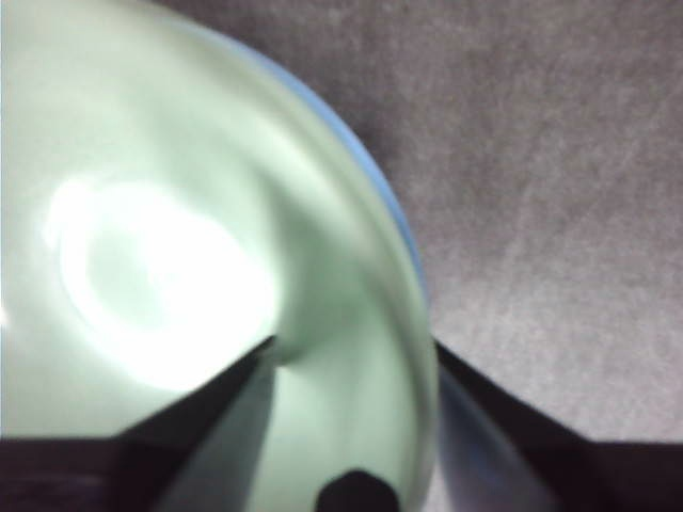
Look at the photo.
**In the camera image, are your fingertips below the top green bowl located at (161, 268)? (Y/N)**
Y

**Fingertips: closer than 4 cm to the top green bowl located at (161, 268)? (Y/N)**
N

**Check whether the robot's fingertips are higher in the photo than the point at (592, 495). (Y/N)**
Y

